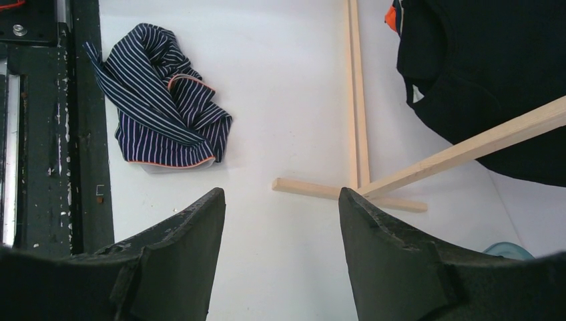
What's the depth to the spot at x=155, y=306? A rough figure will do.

0.07m.

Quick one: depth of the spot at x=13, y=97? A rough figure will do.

0.34m.

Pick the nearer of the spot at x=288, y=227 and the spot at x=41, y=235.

The spot at x=41, y=235.

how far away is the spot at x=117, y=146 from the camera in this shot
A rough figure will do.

0.37m.

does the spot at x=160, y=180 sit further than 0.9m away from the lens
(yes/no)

No.

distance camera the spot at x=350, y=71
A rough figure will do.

0.55m.

